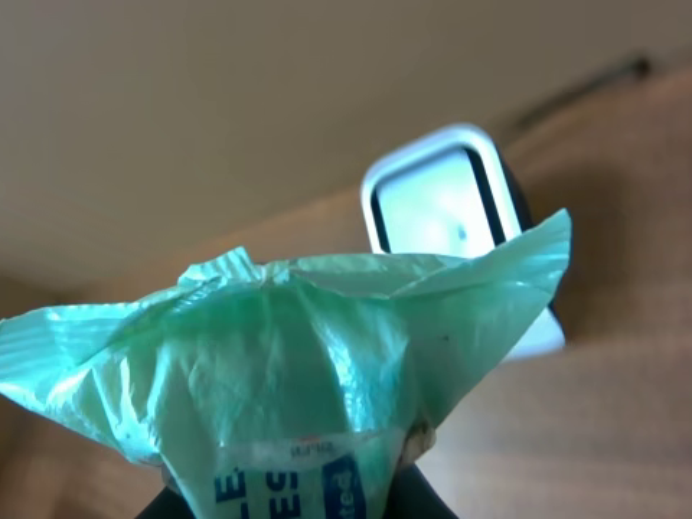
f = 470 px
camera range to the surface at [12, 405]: 741mm
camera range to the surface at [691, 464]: 239mm
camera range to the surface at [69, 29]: 298mm
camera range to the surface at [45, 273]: 725mm
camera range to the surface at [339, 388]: 68mm
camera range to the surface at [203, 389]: 65mm
